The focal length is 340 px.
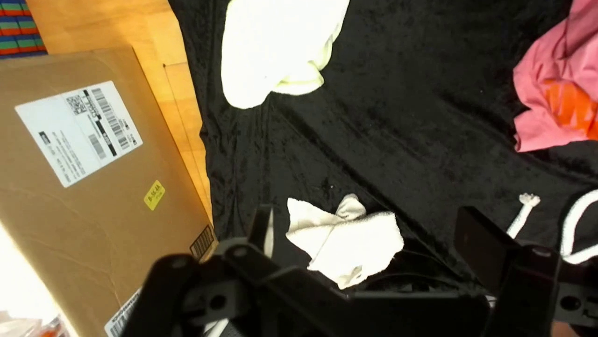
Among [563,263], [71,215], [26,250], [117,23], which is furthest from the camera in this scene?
[117,23]

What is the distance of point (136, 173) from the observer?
0.514 metres

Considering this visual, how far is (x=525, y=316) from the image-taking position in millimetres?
79

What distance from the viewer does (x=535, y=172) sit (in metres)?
0.506

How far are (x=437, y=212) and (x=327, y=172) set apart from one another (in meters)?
0.193

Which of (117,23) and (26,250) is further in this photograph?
(117,23)

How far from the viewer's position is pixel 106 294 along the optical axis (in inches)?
17.06

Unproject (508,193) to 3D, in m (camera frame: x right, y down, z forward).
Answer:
(0.319, 0.035, 0.528)

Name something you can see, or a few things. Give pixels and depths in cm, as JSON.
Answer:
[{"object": "crumpled white cloth", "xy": [357, 245], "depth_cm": 55.9}]

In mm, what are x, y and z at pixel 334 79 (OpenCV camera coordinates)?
(51, -137, 514)

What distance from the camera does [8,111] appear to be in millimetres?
363

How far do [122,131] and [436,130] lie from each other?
1.524 ft

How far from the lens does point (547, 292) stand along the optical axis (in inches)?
3.45

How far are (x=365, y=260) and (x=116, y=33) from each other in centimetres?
55.8

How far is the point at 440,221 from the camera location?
0.572m

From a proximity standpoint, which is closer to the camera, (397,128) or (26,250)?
(26,250)

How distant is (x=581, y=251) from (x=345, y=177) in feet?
1.231

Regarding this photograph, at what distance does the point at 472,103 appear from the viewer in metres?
0.486
